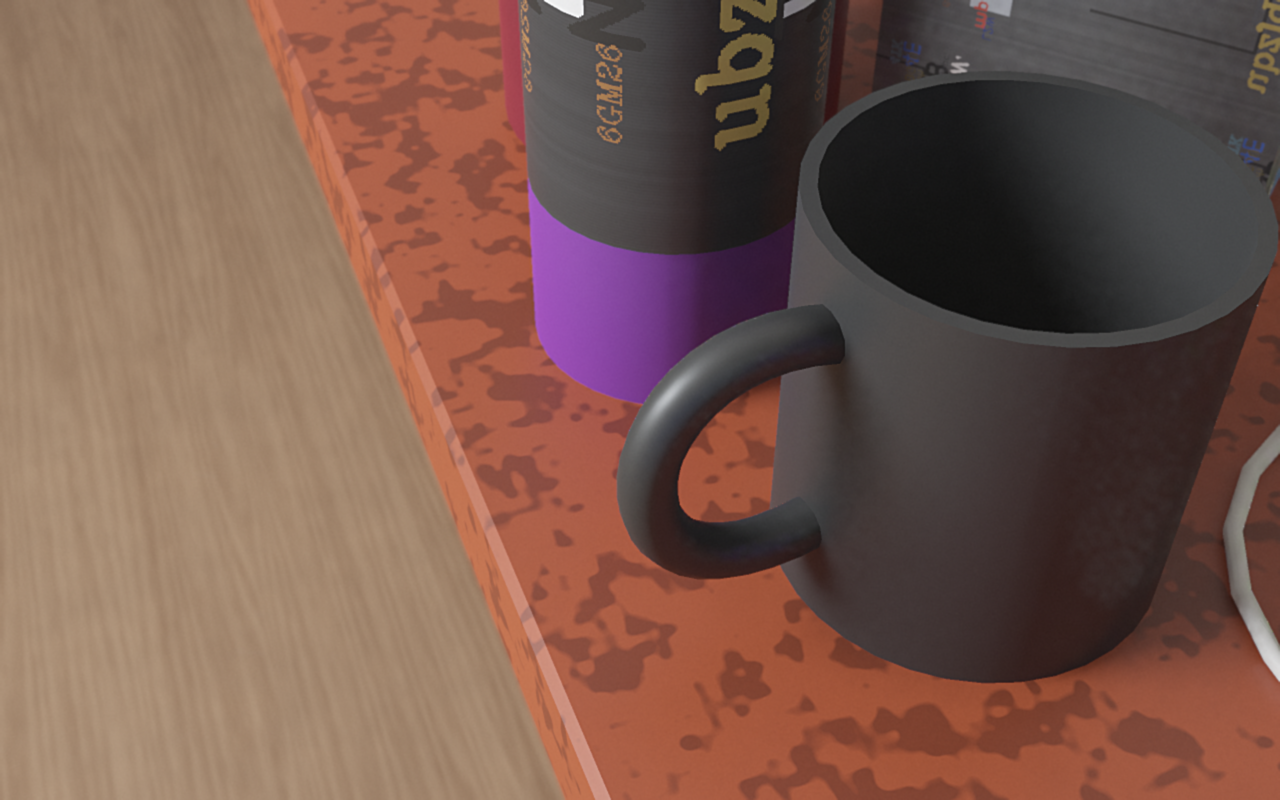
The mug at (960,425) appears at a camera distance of 234 millimetres.
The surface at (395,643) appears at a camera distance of 1167 millimetres.
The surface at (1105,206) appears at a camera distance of 282 millimetres.
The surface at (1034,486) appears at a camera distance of 239 millimetres.
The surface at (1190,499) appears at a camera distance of 307 millimetres.
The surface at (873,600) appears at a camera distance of 269 millimetres.
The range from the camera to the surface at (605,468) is 312 millimetres.
